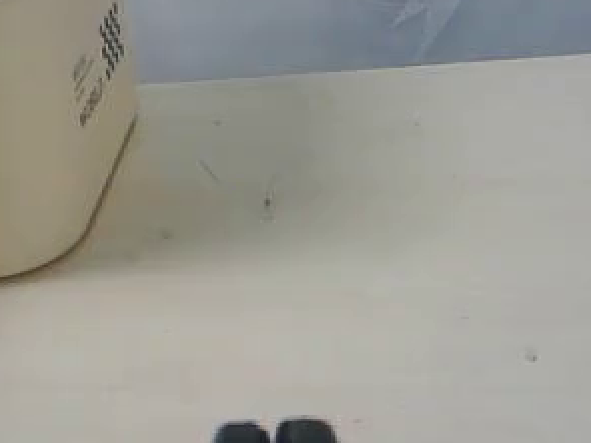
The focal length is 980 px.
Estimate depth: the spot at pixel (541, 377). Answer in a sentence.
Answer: In this image, the depth of the spot at pixel (541, 377) is roughly 402 millimetres.
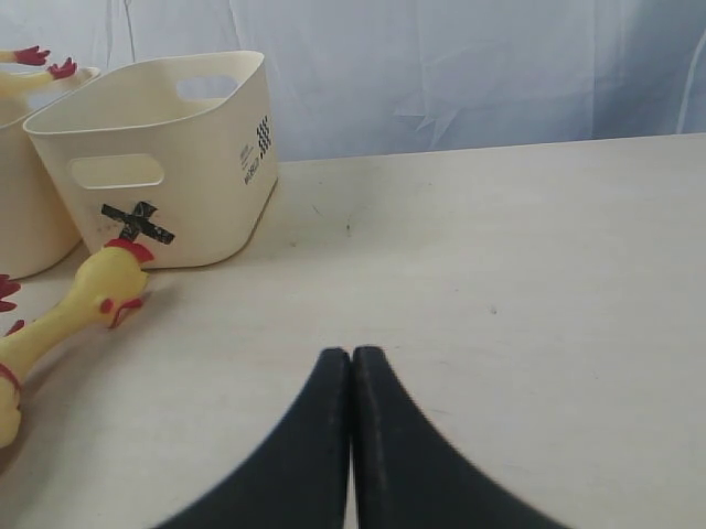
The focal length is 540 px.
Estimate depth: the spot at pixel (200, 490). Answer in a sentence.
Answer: In this image, the depth of the spot at pixel (200, 490) is roughly 312 millimetres.
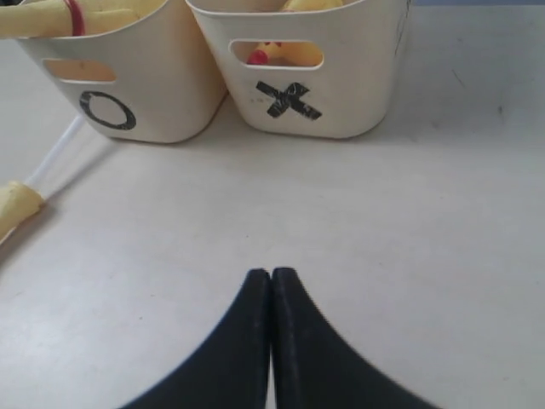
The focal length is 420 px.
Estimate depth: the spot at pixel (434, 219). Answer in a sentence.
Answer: In this image, the depth of the spot at pixel (434, 219) is roughly 332 millimetres.
